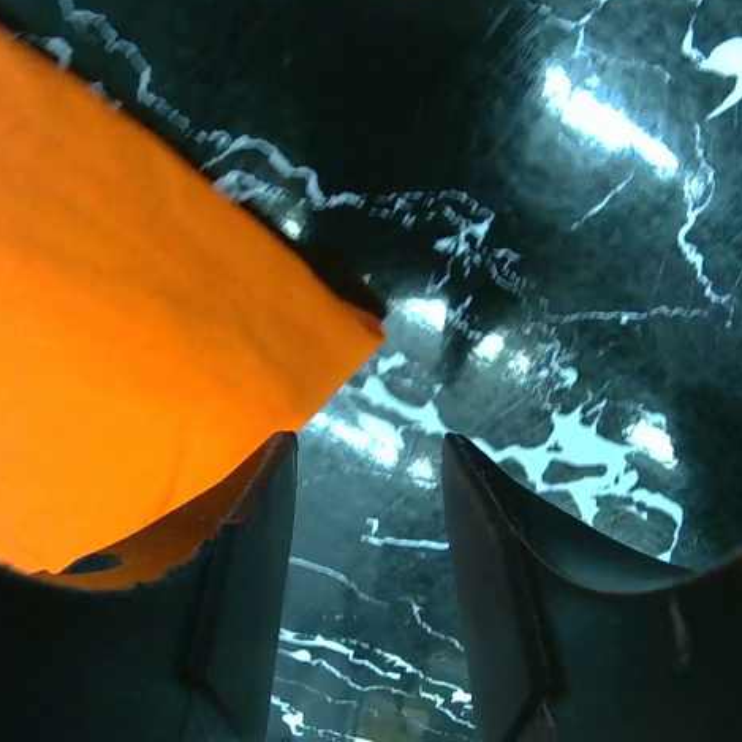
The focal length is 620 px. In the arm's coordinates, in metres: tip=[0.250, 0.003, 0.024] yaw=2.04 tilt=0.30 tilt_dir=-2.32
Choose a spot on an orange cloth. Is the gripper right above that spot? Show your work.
Orange cloth: pixel (92, 334)
Where the gripper would land: (375, 401)
Gap right in the picture ≈ -0.071 m
Gap up in the picture ≈ 0.021 m
Picture right, in the arm's axes = (cos(yaw), sin(yaw)) = (cos(2.04), sin(2.04)) = (-0.452, 0.892)
Picture up, in the arm's axes = (-sin(yaw), cos(yaw)) = (-0.892, -0.452)
Move = gap right * picture right + gap up * picture up = -0.071 * (-0.452, 0.892) + 0.021 * (-0.892, -0.452) = (0.013, -0.073) m
New position = tip + move = (0.250, 0.003) + (0.013, -0.073) = (0.263, -0.070) m
Distance to move = sqrt(0.013^2 + (-0.073)^2) = 0.074 m
Lined up (within 0.02 m)? 0.074 >= 0.02, so no
